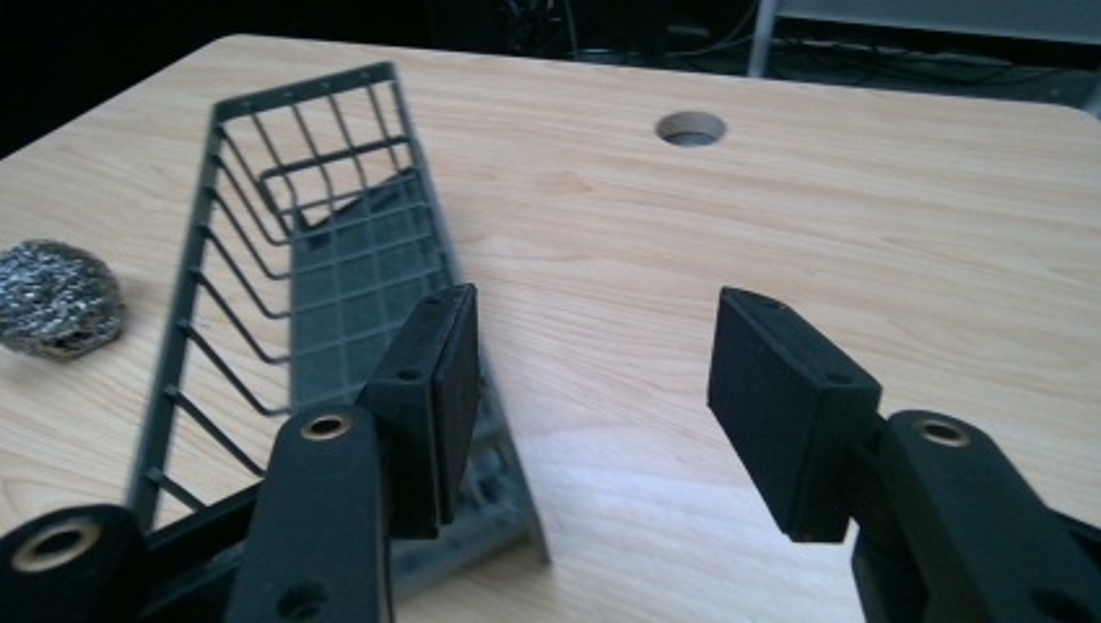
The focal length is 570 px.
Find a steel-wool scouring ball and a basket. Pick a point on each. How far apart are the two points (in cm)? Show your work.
Steel-wool scouring ball: pixel (58, 286), depth ≈ 29.0 cm
Basket: pixel (318, 253), depth ≈ 31.8 cm
Offset across the image ≈ 12.5 cm
Depth offset = 31.8 − 29.0 = 2.8 cm
Distance = √(offset across the image² + depth offset²) = √(12.5² + 2.8²) = 12.8 cm
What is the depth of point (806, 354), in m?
0.081
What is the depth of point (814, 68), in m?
1.616
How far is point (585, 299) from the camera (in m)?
0.300
